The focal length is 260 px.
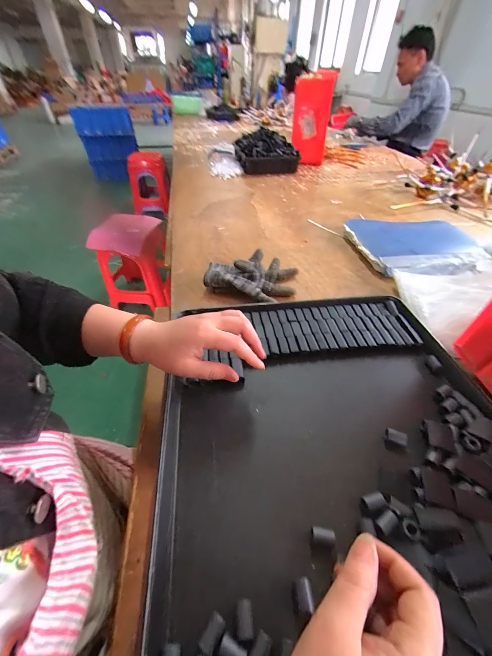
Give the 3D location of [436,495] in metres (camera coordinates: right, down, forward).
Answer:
(0.186, 0.162, 0.256)

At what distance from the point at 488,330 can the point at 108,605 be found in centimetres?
54.3

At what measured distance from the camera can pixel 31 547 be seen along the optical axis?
186 mm

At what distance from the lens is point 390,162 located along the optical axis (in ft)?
4.09

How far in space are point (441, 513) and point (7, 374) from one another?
1.268ft

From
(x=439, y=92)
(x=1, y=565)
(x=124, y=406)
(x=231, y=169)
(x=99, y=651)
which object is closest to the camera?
(x=1, y=565)

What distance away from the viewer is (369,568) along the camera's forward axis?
0.544 feet

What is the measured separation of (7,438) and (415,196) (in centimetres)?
119.0

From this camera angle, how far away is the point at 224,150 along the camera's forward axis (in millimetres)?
1417

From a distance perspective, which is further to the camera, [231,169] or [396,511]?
[231,169]

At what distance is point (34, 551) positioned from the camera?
0.611 feet

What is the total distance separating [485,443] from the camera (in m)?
0.29

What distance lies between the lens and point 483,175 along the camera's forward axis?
0.89 meters

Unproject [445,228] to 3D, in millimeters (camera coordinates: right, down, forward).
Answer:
(508, -256, 670)

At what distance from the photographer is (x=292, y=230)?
0.72 meters

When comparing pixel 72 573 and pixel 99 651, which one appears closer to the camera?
pixel 72 573

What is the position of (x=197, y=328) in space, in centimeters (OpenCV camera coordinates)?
(-5.3, 0.0, 28.1)

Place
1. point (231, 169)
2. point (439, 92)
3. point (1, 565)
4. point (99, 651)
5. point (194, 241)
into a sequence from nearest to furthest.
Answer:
point (1, 565) < point (99, 651) < point (194, 241) < point (231, 169) < point (439, 92)

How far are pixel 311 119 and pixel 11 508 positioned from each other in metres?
1.42

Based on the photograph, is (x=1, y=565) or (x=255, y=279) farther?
(x=255, y=279)

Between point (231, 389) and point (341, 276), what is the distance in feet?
1.20

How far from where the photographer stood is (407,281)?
49.1 centimetres

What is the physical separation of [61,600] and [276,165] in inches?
52.30
